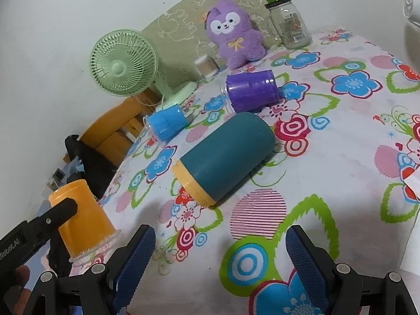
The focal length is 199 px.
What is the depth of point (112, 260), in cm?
7.6
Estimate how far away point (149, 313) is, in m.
0.17
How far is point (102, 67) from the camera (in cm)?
43.8
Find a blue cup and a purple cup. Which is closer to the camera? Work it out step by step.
Blue cup: at (166, 122), depth ≈ 38.6 cm
Purple cup: at (253, 91), depth ≈ 26.7 cm
Compare the depths: 26.7 < 38.6
Answer: purple cup
